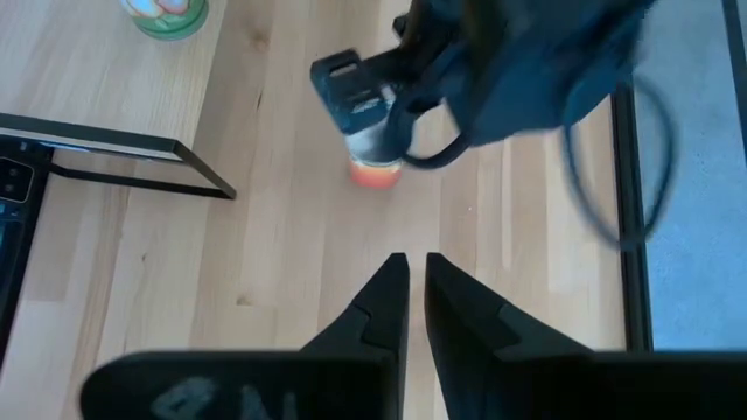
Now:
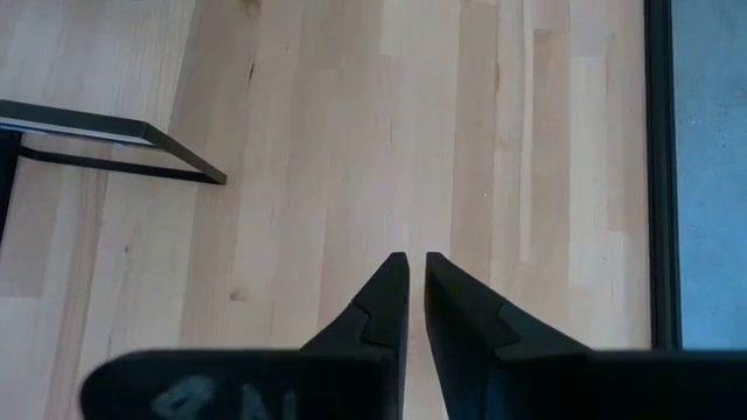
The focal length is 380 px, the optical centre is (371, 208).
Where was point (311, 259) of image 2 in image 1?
[311, 267]
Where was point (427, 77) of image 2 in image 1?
hidden
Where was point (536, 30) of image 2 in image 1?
hidden
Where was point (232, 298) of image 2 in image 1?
[239, 302]
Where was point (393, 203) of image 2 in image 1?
[387, 216]
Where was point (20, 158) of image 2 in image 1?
[51, 175]
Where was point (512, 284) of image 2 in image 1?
[496, 290]
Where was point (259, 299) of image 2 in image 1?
[264, 303]
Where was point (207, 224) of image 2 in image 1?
[217, 235]
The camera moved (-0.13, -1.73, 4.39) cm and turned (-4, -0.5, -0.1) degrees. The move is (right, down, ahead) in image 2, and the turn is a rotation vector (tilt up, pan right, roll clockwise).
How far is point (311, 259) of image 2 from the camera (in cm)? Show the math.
In image 1: (311, 267)
Lens distortion: small
With the camera's turn undone = (311, 267) rotated by (4, 0.5, 0.1) degrees = (315, 240)
Disparity in y = 240 - 259 = -19 px
Pixels from centre = 240 - 208 = 32 px
Depth = (focal length * move down - pixels from centre * move ahead) / disparity = (380 * (-1.73) - 32 * 4.39) / (-19) = (-657.4 - 140.48) / (-19) = -797.88 / (-19) = 42.0 cm
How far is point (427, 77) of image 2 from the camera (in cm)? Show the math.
In image 1: hidden, so can't triangulate
Depth by eye ~ 44.8 cm
